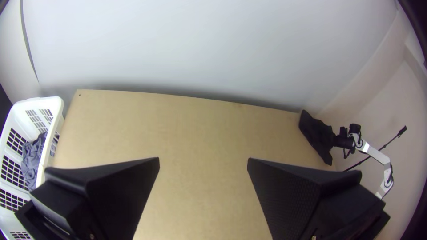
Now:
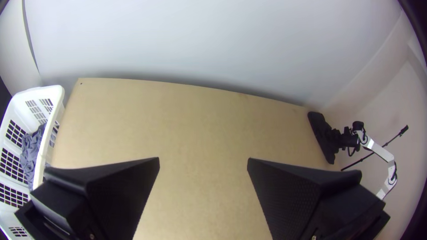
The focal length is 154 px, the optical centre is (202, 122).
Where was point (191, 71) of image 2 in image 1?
[186, 82]
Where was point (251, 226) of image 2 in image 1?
[246, 232]
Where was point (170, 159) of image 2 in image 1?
[166, 169]
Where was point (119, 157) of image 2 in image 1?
hidden
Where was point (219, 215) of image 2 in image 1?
[213, 222]
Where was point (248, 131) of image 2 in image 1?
[242, 140]
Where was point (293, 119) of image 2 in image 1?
[288, 126]
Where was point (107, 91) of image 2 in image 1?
[105, 103]
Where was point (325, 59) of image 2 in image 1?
[320, 65]
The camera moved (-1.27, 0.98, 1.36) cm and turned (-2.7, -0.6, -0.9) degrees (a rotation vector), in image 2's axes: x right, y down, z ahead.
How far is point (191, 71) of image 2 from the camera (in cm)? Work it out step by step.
Same point in image 1: (186, 82)
Lens distortion: small
With the camera's turn undone = (186, 82) rotated by (2.7, 0.6, 0.9) degrees = (188, 74)
Disparity in x = 188 - 191 = -3 px, too small to triangulate
Estimated depth ≈ 58.8 cm
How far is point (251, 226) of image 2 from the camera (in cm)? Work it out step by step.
Same point in image 1: (246, 232)
Lens distortion: too large to triangulate
Estimated depth ≈ 32.1 cm
